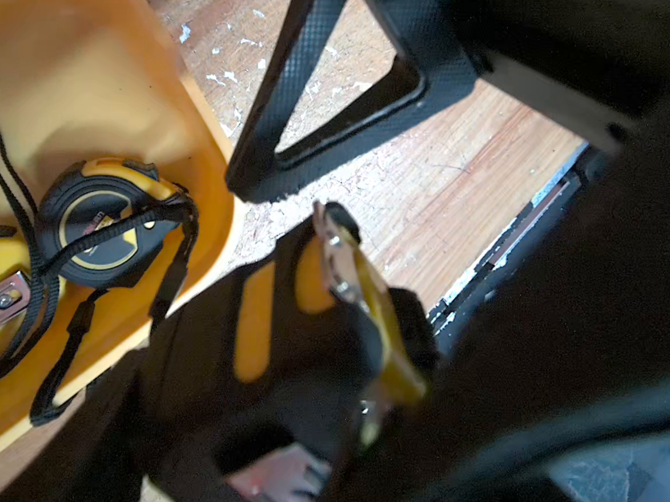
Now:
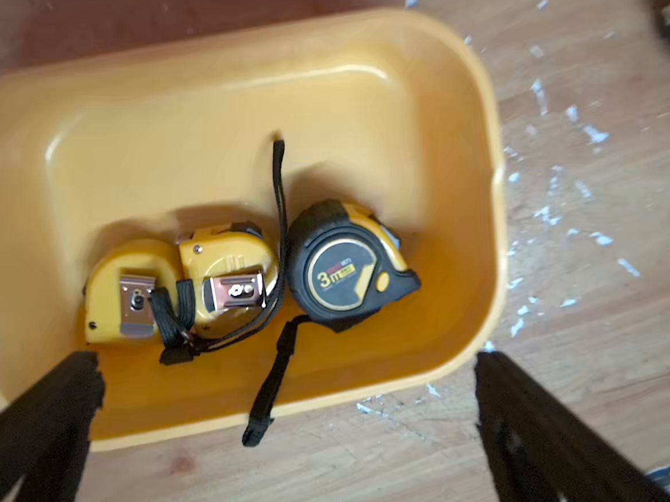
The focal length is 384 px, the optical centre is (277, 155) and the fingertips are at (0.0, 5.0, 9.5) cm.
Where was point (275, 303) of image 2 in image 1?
[54, 292]
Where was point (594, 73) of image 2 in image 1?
out of view
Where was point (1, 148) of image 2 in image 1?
out of view
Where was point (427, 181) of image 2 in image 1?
[171, 103]
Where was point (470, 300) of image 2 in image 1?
[229, 194]
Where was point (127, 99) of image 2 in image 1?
out of view
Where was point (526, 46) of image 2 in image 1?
out of view
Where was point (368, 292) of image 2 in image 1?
[138, 234]
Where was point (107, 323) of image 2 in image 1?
out of view
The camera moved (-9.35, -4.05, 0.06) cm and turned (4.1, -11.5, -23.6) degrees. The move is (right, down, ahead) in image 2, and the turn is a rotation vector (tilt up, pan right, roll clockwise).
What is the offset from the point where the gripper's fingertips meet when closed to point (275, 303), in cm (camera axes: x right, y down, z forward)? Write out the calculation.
Match in image 1: (54, 292)
Lens distortion: small
Corrected for the turn = (54, 292) rotated by (-4.1, 11.5, 23.6) degrees = (106, 229)
Disparity in x = 106 - 275 = -169 px
Pixels from centre = 106 - 277 = -171 px
Depth = (focal length * move right - pixels from centre * move ahead) / disparity = (384 * (-9.35) - (-171) * 0.06) / (-169) = (-3590.4 - (-10.26)) / (-169) = -3580.14 / (-169) = 21.2 cm
Right of the camera ≈ -0.1 cm
Down from the camera ≈ 7.7 cm
Offset = (right, down, depth) - fingertips = (-0.1, 7.7, 21.2) - (0.0, 5.0, 9.5) = (-0.1, 2.7, 11.7) cm
Between the fingers? no
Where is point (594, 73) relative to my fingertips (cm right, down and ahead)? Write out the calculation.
Match in image 1: out of view, so can't triangulate
Estimated depth ≈ 24.1 cm
Right of the camera ≈ 19.9 cm
Down from the camera ≈ -4.8 cm
Offset = (right, down, depth) - fingertips = (19.9, -4.8, 24.1) - (0.0, 5.0, 9.5) = (19.9, -9.8, 14.6) cm
Between the fingers? no
